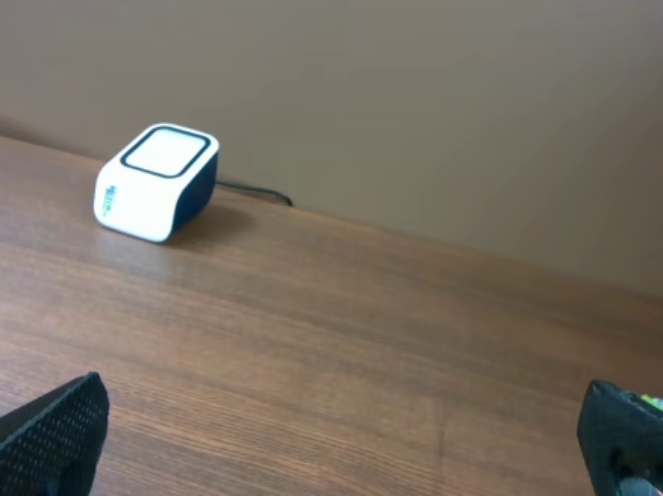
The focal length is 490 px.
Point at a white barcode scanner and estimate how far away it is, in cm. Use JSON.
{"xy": [158, 177], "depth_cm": 48.9}
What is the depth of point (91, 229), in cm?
49.4
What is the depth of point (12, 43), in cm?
61.8
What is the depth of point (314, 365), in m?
0.384
